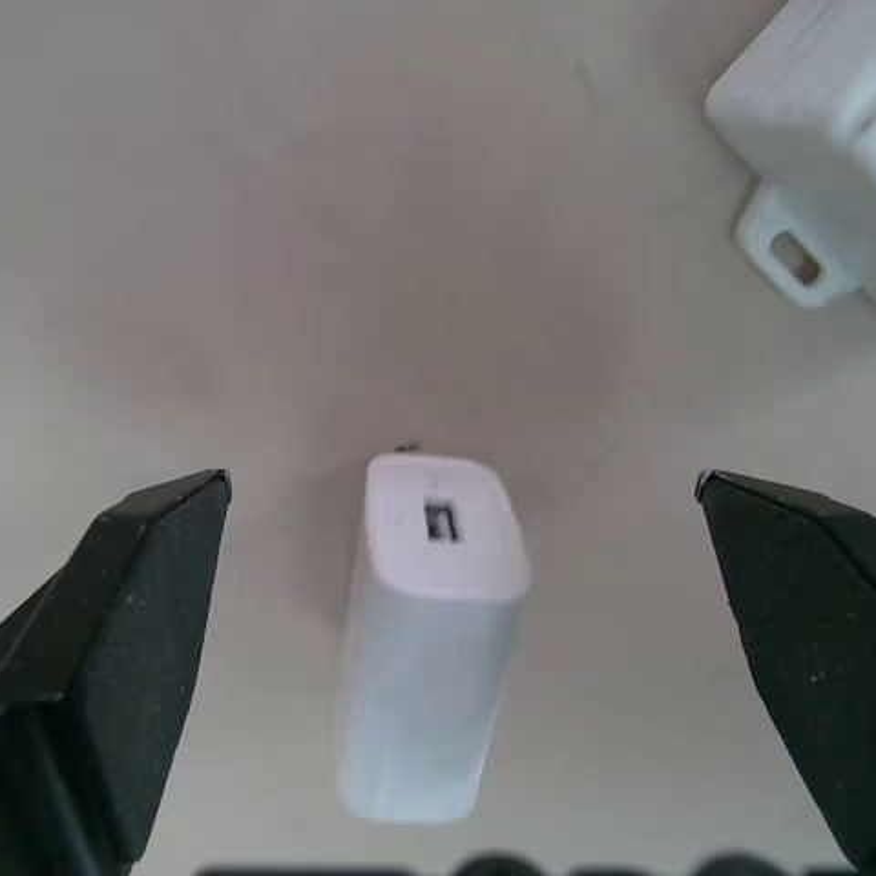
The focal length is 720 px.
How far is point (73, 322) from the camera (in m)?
0.109
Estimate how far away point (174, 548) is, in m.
0.080
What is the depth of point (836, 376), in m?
0.119
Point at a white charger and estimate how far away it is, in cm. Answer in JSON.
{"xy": [440, 570], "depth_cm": 10.1}
